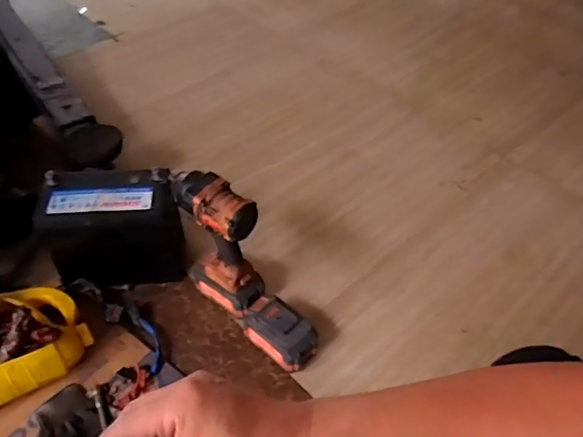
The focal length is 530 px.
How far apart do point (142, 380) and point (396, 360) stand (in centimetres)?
45.3

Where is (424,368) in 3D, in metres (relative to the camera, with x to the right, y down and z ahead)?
(0.242, 0.272, 0.970)

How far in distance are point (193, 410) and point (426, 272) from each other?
0.848 metres

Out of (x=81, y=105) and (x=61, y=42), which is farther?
(x=61, y=42)

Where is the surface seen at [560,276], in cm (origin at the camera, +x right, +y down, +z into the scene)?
(54.8, 11.9, 108.6)

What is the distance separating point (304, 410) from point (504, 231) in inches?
36.83

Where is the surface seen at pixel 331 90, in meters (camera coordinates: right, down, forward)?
(0.116, -0.376, 1.565)

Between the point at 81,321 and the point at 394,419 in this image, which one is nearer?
the point at 394,419

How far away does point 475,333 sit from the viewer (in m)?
1.017

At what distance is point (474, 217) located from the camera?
1182 millimetres

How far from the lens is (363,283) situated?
107.8cm

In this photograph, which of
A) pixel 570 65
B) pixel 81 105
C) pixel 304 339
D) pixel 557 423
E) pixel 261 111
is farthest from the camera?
pixel 570 65

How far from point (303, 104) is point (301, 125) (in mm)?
93

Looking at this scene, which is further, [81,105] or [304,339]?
[81,105]

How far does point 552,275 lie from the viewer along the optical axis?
108.8 cm

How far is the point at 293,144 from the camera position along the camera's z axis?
56.45 inches

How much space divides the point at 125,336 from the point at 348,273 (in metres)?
0.450

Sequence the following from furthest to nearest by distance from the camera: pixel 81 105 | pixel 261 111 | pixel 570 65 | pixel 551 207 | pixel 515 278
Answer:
pixel 570 65 → pixel 261 111 → pixel 81 105 → pixel 551 207 → pixel 515 278

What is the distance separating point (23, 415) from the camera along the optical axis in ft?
2.889

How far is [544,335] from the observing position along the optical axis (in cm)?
102.1

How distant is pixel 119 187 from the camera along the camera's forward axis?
985 mm

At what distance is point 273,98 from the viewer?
1.617 m

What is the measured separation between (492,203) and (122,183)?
2.621 feet
